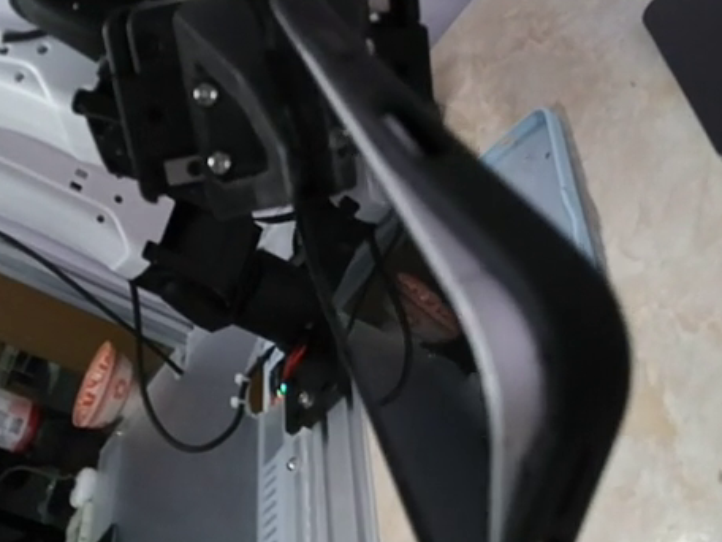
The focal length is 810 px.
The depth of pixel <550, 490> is 9 cm.
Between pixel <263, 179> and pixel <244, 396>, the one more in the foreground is pixel <263, 179>.
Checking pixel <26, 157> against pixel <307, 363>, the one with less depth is pixel <26, 157>.
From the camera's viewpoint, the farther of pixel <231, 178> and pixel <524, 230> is pixel <231, 178>.
